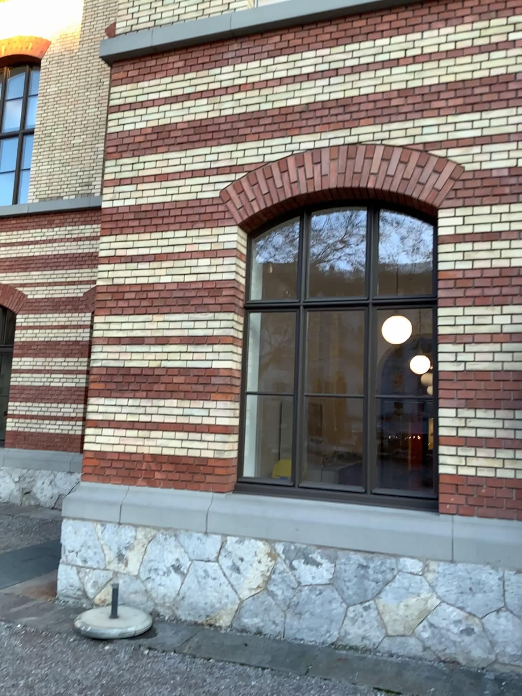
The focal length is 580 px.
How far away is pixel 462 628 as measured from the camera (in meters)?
4.00

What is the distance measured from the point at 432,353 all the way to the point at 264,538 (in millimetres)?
1977

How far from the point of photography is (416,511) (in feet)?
14.1

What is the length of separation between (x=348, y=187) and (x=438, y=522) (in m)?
2.75

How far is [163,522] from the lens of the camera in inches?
192

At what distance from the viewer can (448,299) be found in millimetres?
4504

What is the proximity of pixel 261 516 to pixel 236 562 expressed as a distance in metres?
0.41

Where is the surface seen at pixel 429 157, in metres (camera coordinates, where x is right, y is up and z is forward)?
(1.37, 1.48, 4.66)

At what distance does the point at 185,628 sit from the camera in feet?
14.1

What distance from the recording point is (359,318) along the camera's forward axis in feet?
16.2

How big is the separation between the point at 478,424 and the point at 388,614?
4.98 feet

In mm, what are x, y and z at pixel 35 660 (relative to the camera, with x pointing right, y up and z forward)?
(-1452, -2070, 3721)

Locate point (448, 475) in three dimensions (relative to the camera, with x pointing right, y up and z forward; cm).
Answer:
(140, -100, 427)

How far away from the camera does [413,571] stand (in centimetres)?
416

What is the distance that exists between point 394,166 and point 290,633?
3754mm

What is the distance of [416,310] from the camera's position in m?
4.73

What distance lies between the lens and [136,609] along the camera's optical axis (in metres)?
4.54

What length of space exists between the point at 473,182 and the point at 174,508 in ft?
11.8
